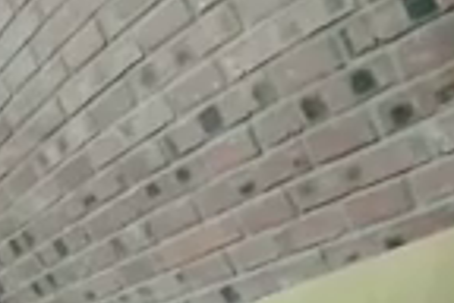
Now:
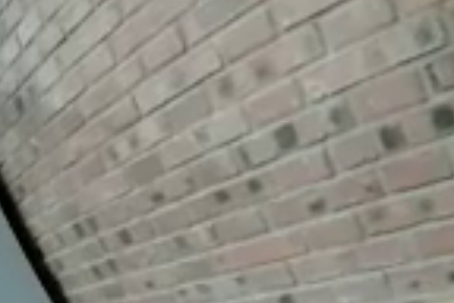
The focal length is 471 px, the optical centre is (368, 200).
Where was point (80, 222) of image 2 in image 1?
[16, 238]
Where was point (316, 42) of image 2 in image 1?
[232, 21]
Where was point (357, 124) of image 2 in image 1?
[279, 98]
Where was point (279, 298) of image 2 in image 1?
[220, 290]
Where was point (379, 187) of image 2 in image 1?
[306, 160]
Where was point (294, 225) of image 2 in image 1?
[226, 211]
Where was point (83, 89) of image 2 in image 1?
[9, 98]
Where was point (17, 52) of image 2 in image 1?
out of view
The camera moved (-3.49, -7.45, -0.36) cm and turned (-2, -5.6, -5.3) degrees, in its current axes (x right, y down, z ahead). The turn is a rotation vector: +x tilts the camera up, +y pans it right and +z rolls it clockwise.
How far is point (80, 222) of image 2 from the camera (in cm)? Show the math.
Same point in image 1: (16, 238)
Lens distortion: too large to triangulate
Estimated depth ≈ 109.1 cm
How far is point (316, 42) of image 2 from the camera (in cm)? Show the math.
Same point in image 1: (232, 21)
Lens distortion: too large to triangulate
Estimated depth ≈ 69.0 cm
